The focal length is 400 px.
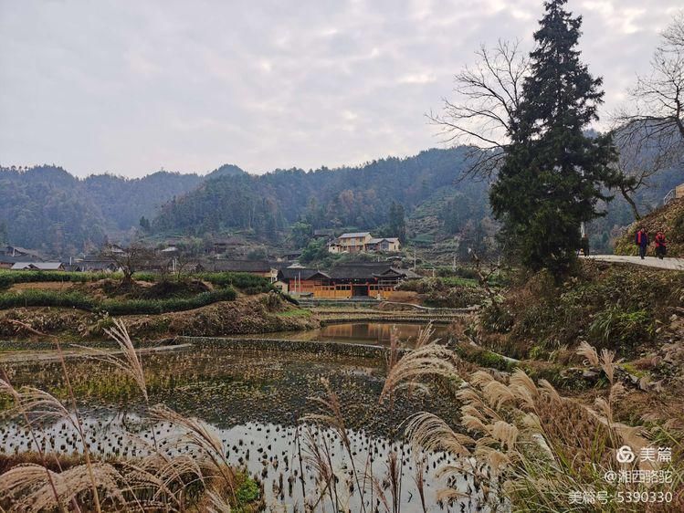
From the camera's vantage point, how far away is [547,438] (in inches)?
139

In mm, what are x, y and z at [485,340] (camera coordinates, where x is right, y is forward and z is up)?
(5077, 14224, -2999)

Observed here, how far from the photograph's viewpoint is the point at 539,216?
12493mm

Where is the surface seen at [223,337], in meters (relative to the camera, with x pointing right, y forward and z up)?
(-6.92, 23.38, -4.72)

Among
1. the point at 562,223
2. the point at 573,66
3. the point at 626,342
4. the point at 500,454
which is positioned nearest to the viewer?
the point at 500,454

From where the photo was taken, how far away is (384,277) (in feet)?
150

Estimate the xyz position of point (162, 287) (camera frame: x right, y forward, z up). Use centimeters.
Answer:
(-1169, 2606, -206)

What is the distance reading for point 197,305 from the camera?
2528 cm

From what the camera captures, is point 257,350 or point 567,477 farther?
point 257,350

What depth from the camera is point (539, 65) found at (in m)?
15.8

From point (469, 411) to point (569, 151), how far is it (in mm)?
13436

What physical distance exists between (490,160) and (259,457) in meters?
16.9

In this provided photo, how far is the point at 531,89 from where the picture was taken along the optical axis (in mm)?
15840

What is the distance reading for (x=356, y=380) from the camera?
12.9 m

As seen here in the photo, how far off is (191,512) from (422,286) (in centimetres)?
3829

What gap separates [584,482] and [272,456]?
195 inches

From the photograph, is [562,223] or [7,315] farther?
[7,315]

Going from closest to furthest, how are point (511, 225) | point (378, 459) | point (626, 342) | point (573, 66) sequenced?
point (378, 459) < point (626, 342) < point (573, 66) < point (511, 225)

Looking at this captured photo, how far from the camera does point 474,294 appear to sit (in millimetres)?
41078

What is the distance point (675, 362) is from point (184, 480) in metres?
7.77

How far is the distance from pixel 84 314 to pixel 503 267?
75.5 feet

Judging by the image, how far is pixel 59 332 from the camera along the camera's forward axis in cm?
2164

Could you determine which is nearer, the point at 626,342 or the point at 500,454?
the point at 500,454
